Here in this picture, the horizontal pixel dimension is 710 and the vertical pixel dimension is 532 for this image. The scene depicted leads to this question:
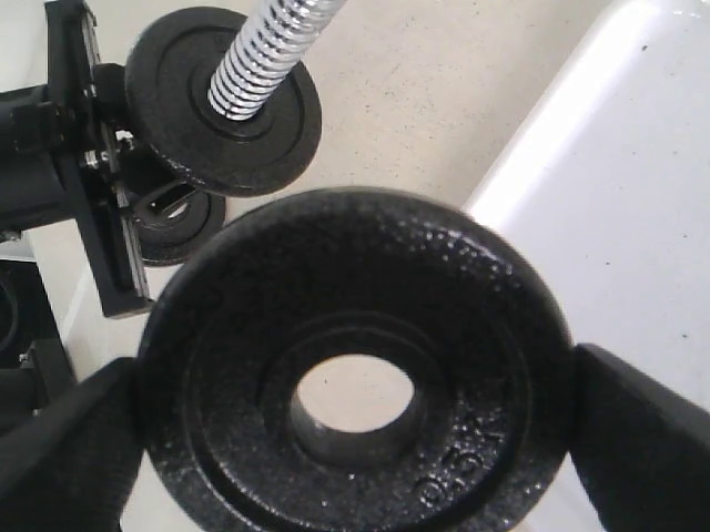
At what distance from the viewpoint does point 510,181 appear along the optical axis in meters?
0.241

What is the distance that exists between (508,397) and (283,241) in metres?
0.048

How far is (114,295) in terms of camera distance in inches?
7.61

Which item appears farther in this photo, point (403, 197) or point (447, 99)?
point (447, 99)

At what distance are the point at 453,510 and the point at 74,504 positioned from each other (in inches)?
2.18

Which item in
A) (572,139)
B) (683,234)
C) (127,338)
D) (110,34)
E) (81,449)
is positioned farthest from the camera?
(110,34)

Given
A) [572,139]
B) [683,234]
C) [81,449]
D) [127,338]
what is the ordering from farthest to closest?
[127,338]
[572,139]
[683,234]
[81,449]

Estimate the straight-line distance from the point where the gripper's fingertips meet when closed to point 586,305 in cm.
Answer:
13.2

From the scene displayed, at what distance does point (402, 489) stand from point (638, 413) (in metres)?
0.041

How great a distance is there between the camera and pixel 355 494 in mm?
102

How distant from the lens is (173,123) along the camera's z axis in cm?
18.9

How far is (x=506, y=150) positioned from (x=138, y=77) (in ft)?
0.499

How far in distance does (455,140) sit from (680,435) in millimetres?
210

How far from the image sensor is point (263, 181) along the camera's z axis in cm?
20.2

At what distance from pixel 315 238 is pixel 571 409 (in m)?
0.055

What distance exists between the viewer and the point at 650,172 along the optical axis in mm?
206

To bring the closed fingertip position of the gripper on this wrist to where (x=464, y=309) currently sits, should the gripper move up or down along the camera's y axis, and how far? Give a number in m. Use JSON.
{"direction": "up", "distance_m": 0.022}

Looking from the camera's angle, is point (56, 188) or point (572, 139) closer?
point (56, 188)

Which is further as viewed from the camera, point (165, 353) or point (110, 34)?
point (110, 34)

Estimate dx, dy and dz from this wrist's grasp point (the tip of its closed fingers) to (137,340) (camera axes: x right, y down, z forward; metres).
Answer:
(-0.187, 0.051, 0.352)

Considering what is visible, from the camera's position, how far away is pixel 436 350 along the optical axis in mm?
95

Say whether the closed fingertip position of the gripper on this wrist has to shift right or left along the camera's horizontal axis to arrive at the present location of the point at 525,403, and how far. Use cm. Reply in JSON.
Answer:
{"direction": "right", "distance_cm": 2.9}

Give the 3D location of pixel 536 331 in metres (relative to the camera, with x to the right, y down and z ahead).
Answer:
(0.031, 0.015, 0.094)

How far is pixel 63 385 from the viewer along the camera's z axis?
21.05 inches

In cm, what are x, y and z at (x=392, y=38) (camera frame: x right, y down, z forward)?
(2.2, -11.5, 30.8)

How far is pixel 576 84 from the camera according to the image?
22.3 cm

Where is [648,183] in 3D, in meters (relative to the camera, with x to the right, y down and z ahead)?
(0.110, -0.022, 0.206)
